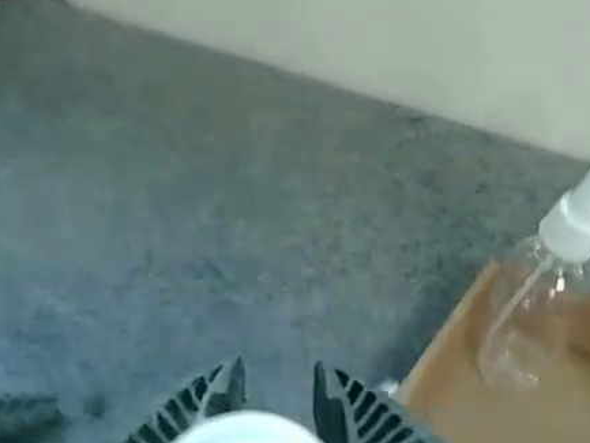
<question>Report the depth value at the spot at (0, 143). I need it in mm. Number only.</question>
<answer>491</answer>
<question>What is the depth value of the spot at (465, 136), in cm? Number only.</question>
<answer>44.3</answer>
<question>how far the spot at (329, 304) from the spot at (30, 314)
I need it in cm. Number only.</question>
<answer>18.1</answer>
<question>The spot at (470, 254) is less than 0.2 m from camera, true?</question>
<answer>no</answer>
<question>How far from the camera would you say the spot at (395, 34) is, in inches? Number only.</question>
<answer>17.8</answer>
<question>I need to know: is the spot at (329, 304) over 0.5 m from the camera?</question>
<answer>no</answer>
